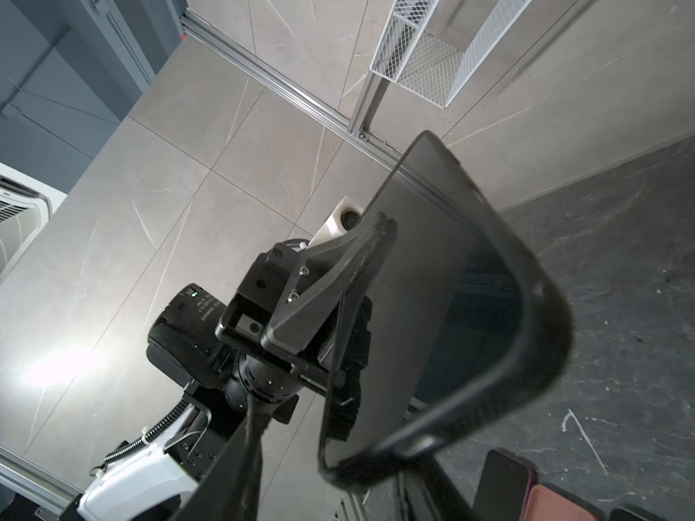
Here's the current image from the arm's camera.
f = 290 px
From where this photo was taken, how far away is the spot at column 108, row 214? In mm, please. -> 665 mm
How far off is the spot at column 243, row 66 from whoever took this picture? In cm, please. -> 76.6 cm
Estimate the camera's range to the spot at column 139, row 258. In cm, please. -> 66.9 cm
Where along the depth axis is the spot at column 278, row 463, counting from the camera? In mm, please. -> 687 mm
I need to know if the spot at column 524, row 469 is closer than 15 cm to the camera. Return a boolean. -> false
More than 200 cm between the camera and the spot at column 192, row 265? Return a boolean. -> false
